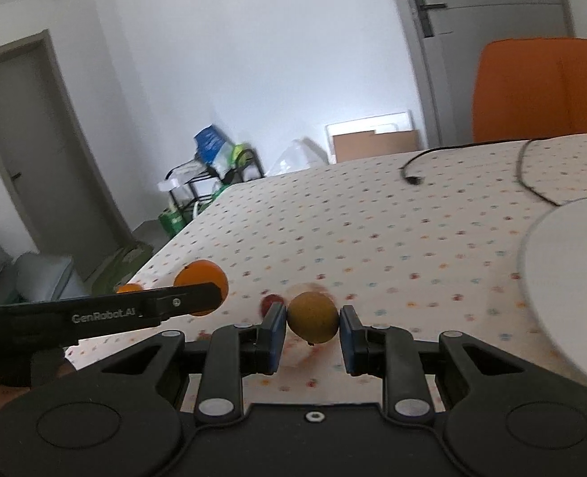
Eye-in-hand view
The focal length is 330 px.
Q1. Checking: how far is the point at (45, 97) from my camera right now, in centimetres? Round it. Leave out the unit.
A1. 190

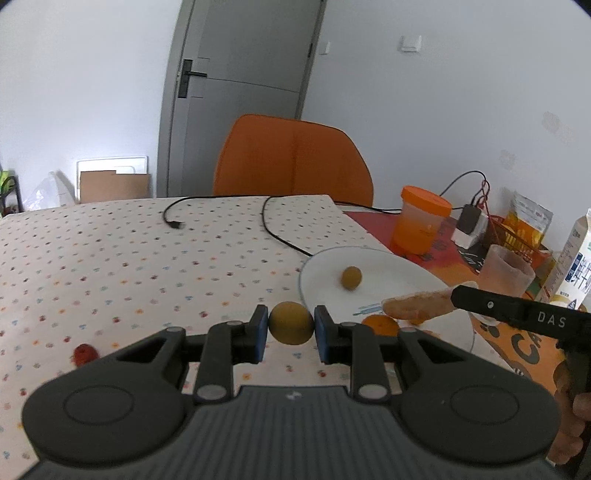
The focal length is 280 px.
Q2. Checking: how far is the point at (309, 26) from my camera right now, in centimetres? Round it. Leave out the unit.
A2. 134

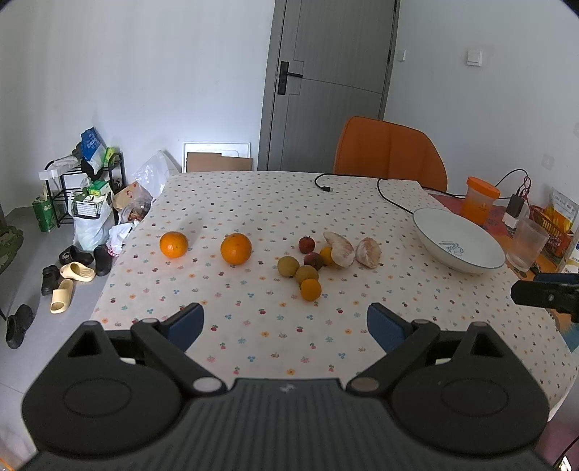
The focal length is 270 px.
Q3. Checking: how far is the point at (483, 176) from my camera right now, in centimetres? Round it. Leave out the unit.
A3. 97

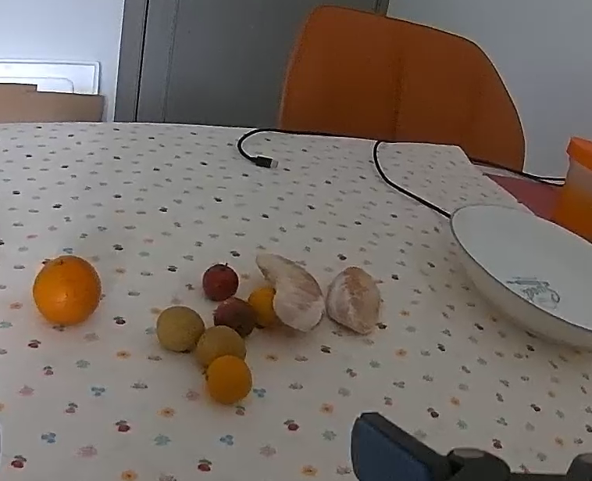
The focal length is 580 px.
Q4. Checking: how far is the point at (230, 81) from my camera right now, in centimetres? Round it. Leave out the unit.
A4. 188

